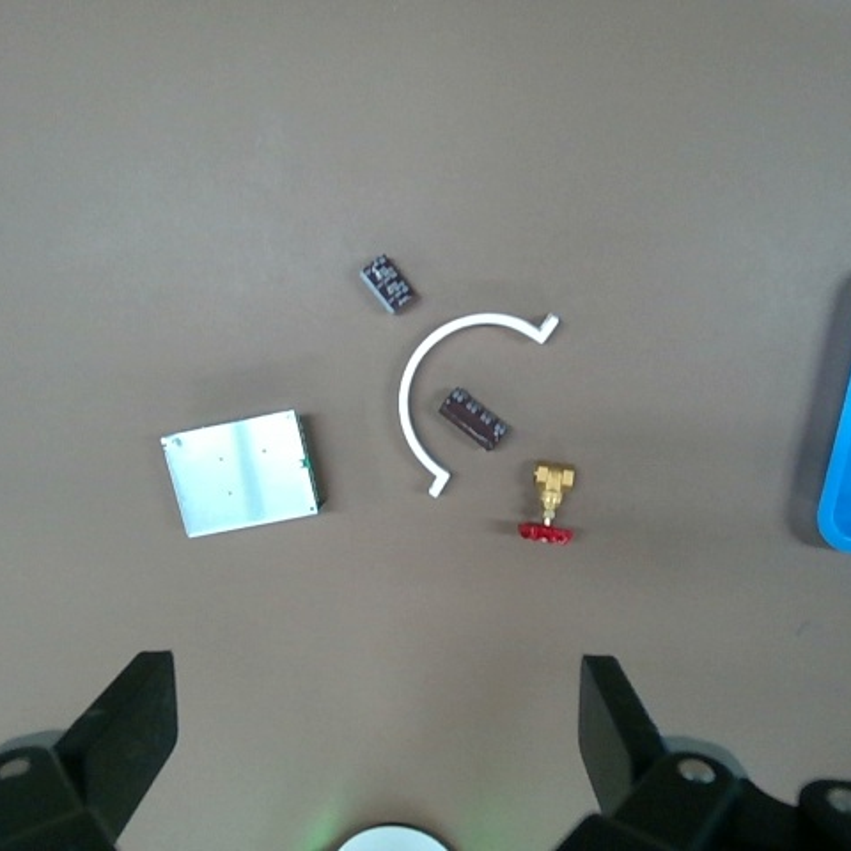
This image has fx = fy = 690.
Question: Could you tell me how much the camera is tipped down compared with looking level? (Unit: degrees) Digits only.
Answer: 81

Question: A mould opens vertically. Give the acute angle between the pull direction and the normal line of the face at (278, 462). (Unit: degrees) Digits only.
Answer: 0

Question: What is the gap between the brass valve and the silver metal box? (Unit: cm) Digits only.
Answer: 20

